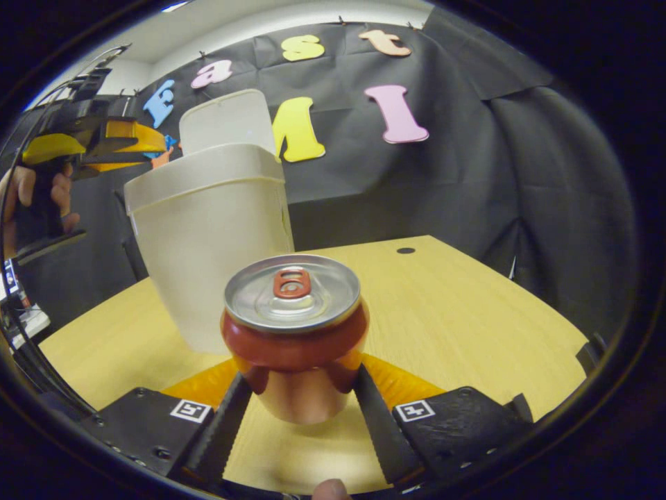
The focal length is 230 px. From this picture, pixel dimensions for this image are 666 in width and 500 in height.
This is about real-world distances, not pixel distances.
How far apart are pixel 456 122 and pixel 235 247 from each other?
0.83m

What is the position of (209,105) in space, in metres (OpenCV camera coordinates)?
(-0.232, -0.334, 0.298)

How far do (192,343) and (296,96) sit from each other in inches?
35.69

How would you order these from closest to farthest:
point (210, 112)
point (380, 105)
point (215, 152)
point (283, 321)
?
point (283, 321) → point (215, 152) → point (210, 112) → point (380, 105)

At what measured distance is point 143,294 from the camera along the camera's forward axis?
1.615 feet

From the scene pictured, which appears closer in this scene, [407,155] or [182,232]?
[182,232]

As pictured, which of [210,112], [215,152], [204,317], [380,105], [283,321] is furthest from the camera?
[380,105]

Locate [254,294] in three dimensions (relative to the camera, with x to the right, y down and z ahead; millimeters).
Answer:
(-33, 22, 89)

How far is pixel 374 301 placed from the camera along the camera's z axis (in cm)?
37.3

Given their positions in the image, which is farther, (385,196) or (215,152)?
(385,196)

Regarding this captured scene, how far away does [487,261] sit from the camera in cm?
71.0

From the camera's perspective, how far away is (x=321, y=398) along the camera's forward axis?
0.295ft

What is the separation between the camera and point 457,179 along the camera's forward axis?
64.7 cm

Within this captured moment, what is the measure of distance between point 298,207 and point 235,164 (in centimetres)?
56.3

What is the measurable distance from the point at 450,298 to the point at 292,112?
2.669 feet

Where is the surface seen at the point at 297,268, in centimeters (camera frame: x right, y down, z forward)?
(-1.7, 1.0, 10.5)

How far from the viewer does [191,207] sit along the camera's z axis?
0.634 feet

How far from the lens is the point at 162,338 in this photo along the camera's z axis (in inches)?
10.96

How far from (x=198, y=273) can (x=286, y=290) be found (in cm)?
18.3

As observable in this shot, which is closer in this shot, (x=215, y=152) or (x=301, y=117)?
(x=215, y=152)

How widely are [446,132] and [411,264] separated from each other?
0.55m

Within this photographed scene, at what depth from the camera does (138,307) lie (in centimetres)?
40.6

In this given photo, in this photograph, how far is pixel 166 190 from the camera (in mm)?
182
